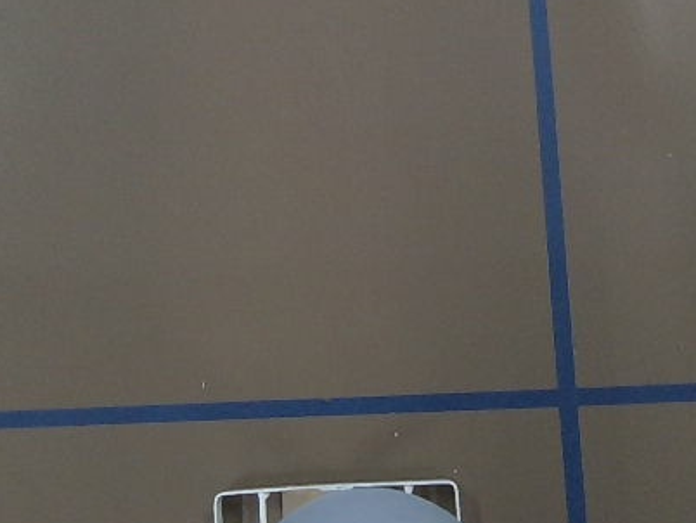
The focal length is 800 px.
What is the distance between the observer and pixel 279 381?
1.482 feet

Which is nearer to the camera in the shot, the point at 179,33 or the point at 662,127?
the point at 662,127

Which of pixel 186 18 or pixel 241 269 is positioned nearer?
pixel 241 269

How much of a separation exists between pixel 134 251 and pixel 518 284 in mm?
223

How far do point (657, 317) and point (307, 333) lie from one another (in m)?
0.195

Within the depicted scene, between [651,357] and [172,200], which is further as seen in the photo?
[172,200]

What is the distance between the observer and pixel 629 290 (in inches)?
17.59

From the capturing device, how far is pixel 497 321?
17.68 inches

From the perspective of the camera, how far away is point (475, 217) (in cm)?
46.1

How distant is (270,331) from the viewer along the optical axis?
1.501 ft

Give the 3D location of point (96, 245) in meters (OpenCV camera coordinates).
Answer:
(-0.148, -0.010, 0.475)

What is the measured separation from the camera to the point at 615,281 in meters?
0.448

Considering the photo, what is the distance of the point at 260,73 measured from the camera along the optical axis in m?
0.488

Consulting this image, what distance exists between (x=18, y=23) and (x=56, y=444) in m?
0.259

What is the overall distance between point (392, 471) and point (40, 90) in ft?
1.018

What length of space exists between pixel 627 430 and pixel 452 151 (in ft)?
0.604

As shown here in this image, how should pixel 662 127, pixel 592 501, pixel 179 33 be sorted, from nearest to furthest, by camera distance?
pixel 592 501 → pixel 662 127 → pixel 179 33

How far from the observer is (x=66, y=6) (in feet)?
1.659

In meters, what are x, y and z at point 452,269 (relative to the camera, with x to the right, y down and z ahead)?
(0.059, 0.005, 0.456)

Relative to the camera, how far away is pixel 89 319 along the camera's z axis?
1.532 feet

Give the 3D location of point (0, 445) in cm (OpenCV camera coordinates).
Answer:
(-19.9, 10.6, 45.7)

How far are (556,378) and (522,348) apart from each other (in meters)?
0.025

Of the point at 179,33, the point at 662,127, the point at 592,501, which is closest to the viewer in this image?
the point at 592,501
